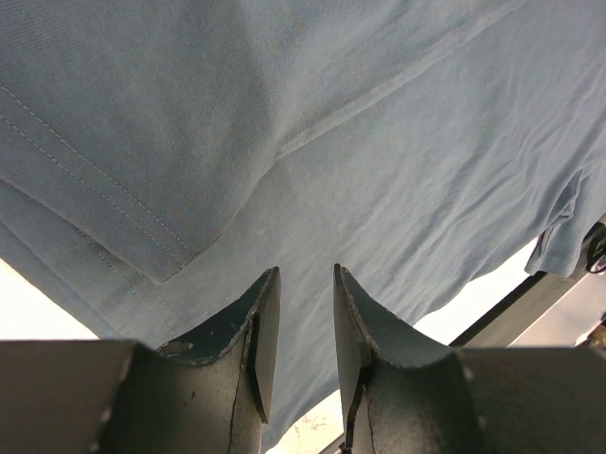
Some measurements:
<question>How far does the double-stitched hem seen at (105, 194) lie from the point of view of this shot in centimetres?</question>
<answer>13.2</answer>
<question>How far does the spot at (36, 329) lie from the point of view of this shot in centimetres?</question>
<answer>14.3</answer>
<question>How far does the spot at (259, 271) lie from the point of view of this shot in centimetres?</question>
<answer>19.5</answer>
